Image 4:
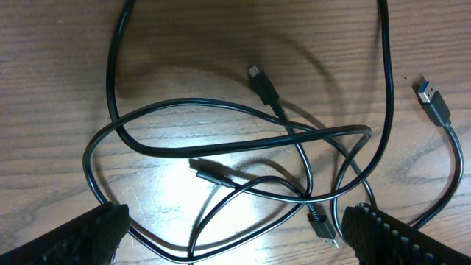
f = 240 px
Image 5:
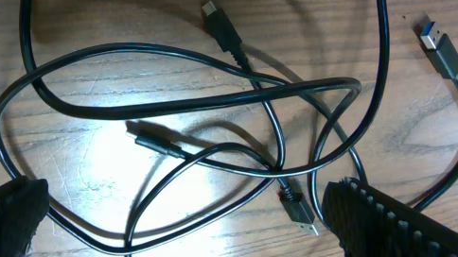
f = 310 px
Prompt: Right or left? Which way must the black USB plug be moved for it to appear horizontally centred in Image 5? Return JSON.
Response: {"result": "left"}

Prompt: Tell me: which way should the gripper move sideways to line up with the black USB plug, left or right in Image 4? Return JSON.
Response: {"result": "right"}

